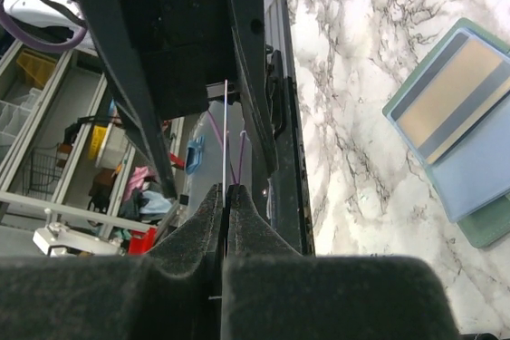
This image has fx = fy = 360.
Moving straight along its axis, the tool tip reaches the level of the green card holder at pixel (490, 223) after 0.9 inches.
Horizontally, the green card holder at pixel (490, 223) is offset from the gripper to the right.
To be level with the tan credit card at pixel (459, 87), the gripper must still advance 4.8 inches.
